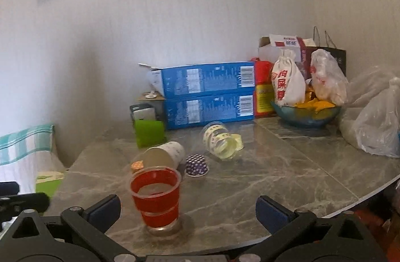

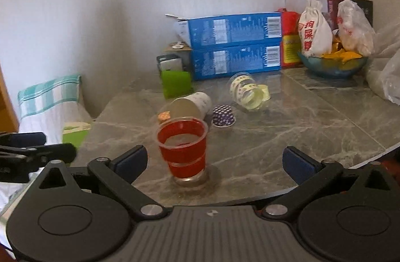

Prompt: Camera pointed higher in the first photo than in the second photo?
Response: yes

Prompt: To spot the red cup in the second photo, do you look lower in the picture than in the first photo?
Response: no

